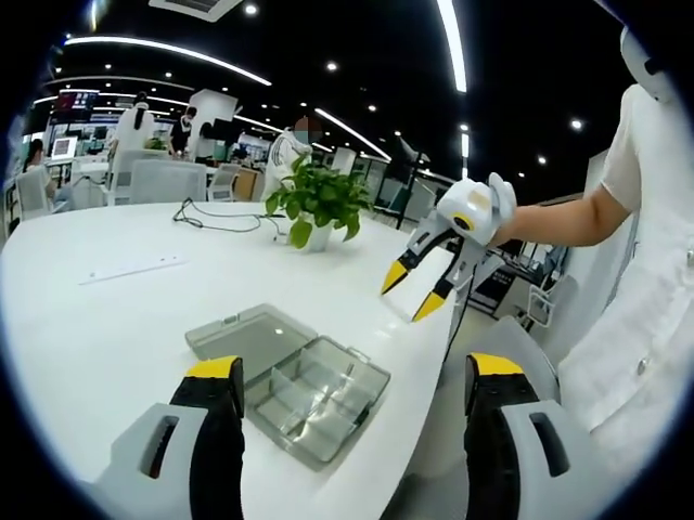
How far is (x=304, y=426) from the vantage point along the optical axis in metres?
0.20

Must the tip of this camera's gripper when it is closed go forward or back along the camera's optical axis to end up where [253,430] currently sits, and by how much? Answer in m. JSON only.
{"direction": "forward", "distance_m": 0.061}

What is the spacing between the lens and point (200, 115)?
3497 millimetres

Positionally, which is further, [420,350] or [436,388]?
[420,350]

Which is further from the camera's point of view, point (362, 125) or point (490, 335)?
point (362, 125)

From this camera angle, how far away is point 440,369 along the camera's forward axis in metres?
0.37

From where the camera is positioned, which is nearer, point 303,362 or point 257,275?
point 303,362

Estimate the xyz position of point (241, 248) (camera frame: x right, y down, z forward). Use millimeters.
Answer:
(-320, -29, 607)

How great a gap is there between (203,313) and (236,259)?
9.58 inches

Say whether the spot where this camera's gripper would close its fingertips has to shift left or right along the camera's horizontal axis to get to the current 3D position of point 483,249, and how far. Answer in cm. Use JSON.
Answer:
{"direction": "right", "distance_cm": 16.1}

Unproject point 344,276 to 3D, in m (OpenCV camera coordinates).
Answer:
(-0.022, 0.052, 0.651)

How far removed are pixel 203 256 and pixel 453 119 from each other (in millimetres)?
4476

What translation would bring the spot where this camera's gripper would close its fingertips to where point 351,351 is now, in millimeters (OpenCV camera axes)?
(-4, 71, 185)

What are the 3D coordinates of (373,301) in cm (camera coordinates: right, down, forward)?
(5.4, 10.7, 56.1)

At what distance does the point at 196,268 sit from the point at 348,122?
214.95 inches

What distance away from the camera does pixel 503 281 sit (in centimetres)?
247.5

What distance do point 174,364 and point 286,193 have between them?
0.60 metres

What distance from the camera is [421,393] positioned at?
0.30 m

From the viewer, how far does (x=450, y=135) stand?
12.951ft

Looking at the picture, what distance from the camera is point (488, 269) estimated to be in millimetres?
1240

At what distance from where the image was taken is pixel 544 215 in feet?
0.89

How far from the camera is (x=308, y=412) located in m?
0.23

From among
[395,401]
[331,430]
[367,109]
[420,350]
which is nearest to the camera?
[331,430]

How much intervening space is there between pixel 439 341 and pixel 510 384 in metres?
0.44

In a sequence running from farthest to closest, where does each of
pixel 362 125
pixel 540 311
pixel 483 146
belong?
pixel 362 125
pixel 483 146
pixel 540 311

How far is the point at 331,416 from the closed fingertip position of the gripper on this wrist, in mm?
179

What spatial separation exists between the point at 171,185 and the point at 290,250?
75.5 centimetres
